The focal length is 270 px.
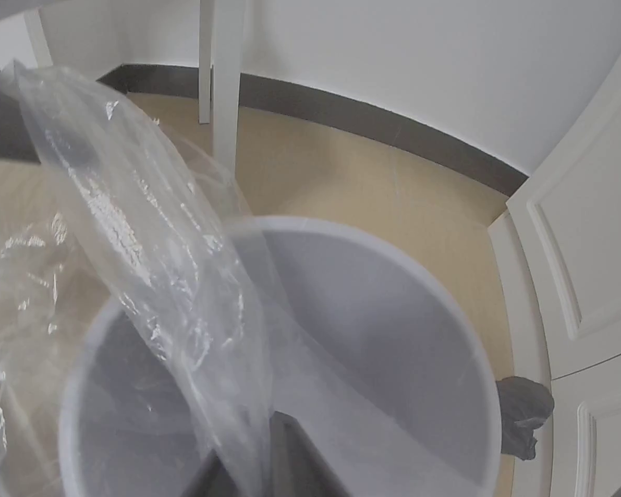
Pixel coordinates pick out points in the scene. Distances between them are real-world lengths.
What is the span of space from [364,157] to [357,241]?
567 mm

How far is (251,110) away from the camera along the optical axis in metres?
0.693

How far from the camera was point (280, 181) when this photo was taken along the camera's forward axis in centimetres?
54.5

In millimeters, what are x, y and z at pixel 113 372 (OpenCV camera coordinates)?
(-95, 60, 100)

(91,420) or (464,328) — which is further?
(464,328)

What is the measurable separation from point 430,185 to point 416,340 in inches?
23.77

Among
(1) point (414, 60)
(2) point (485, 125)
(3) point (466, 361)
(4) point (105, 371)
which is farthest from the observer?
(2) point (485, 125)

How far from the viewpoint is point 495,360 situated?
1.426ft

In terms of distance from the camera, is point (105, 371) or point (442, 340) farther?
point (442, 340)

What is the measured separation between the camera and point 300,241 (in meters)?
0.168

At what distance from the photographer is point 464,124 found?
65.6cm

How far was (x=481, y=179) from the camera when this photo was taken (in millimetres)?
769

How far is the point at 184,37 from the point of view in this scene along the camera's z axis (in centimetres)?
54.5

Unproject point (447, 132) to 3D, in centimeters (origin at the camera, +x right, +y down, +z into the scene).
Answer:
(37.7, -31.4, 68.4)

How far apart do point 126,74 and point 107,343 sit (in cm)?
87.7

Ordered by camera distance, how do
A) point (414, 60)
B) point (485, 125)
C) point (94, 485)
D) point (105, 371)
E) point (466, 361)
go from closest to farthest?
1. point (94, 485)
2. point (105, 371)
3. point (466, 361)
4. point (414, 60)
5. point (485, 125)

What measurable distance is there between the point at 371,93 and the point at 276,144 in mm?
280

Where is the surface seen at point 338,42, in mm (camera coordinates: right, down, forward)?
(82, -475, 549)

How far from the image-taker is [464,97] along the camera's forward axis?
60.1cm

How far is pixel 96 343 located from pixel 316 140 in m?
0.667

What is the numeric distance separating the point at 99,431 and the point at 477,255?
0.696 meters

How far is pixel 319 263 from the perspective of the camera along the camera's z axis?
181mm

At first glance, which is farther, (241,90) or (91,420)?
(241,90)
